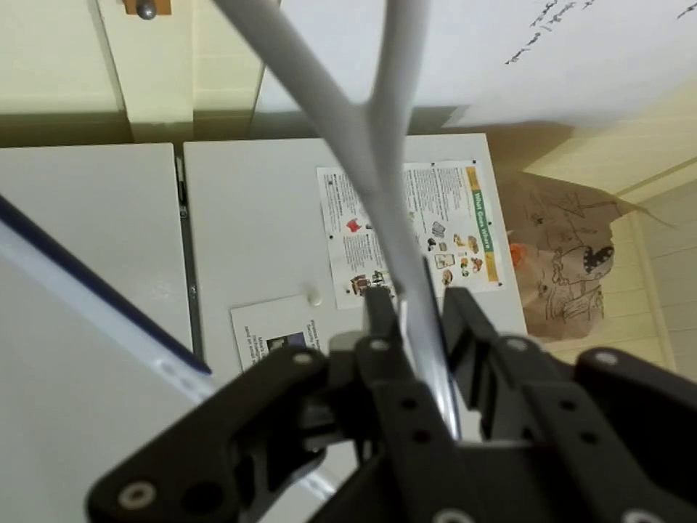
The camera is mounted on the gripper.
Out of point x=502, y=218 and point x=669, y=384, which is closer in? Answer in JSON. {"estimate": "point x=669, y=384"}
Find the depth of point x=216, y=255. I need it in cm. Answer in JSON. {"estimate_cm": 72.2}
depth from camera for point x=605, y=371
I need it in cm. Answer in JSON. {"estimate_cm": 11.9}
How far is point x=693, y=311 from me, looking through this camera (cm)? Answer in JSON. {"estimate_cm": 157.2}
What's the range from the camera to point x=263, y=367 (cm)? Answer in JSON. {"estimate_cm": 11.5}
